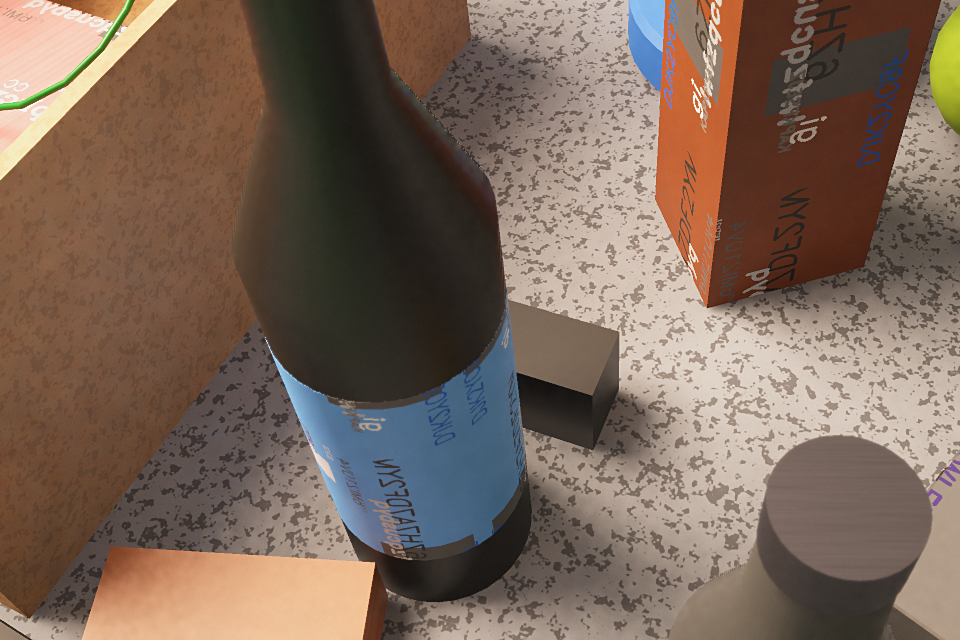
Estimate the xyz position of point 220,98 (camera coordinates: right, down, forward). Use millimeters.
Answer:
(-104, -89, 462)

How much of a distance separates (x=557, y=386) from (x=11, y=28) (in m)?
0.347

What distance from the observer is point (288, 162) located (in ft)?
0.930

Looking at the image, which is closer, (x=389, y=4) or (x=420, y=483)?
(x=420, y=483)

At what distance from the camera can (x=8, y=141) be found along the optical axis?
0.516m

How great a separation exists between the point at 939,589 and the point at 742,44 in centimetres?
19.2

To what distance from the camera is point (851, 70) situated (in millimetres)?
425

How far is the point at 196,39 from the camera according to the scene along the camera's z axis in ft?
1.432

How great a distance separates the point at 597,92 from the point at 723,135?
0.184 metres

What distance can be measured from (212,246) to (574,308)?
0.165m

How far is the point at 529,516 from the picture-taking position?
0.463 metres

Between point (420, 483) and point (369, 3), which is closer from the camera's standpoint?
point (369, 3)

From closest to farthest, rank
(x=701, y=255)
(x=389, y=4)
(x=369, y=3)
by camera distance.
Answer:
(x=369, y=3) → (x=701, y=255) → (x=389, y=4)

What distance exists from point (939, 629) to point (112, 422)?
1.046 ft

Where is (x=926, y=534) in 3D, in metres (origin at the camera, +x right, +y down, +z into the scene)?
(0.081, 0.039, 0.210)

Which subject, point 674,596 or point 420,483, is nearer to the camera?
point 420,483

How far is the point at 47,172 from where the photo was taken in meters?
0.390

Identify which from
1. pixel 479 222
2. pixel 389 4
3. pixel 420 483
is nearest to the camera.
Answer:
pixel 479 222

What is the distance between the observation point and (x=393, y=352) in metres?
0.314

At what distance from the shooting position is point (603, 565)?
1.501ft

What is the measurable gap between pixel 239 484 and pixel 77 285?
11.8cm

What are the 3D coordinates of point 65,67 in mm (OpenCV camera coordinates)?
(-202, -123, 562)

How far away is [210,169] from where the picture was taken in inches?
18.60
